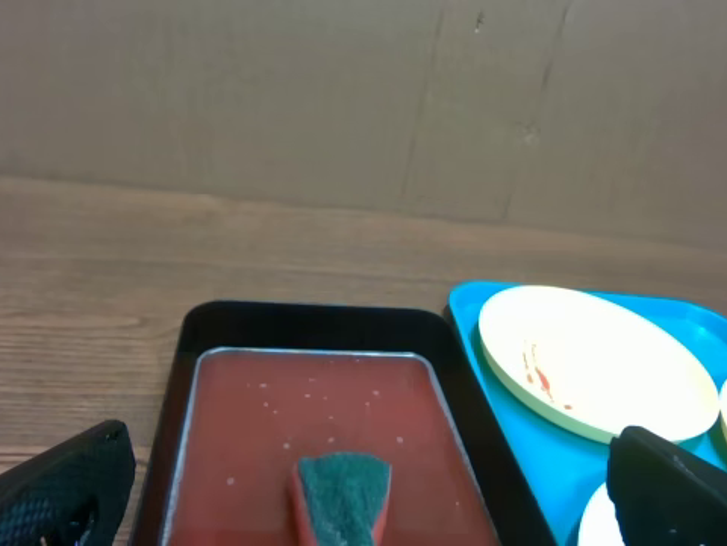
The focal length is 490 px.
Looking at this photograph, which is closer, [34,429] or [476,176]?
[34,429]

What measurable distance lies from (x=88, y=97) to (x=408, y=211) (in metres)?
0.374

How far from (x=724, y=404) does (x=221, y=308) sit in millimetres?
377

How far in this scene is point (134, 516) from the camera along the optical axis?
0.246 m

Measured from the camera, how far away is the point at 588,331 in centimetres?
43.7

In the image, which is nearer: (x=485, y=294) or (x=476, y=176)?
(x=485, y=294)

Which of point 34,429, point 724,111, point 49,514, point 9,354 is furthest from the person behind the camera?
point 724,111

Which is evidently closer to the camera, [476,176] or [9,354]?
[9,354]

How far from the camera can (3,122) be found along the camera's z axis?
1.681 feet

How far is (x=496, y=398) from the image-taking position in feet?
1.183

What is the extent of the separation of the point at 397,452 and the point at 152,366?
0.574 ft

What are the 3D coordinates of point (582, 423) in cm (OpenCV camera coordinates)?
(15.1, 10.4, 33.3)

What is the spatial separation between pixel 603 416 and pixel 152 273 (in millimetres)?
383

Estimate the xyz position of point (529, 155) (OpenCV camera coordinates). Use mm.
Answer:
(206, -146, 607)

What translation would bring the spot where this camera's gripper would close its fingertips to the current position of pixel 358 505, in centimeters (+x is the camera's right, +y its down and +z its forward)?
(-0.3, 7.8, 14.0)

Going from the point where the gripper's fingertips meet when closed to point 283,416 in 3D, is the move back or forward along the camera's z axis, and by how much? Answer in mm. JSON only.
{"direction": "forward", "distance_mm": 217}

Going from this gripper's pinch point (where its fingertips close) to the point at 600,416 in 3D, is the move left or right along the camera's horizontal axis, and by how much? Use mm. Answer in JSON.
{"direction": "right", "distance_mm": 174}

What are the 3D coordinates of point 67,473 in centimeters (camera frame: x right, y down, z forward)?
(-4.5, 3.1, 7.6)

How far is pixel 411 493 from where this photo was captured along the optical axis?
27.8cm

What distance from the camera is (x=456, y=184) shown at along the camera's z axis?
61.2 cm

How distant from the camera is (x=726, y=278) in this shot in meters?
0.613

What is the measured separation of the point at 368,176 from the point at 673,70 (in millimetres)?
386

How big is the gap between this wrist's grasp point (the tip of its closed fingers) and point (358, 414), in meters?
0.235

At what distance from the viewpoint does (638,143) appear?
61.6 centimetres

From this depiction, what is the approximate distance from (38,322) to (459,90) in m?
0.466

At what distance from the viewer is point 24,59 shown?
487 millimetres

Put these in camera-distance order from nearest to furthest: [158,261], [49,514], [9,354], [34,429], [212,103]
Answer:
[49,514]
[34,429]
[9,354]
[158,261]
[212,103]
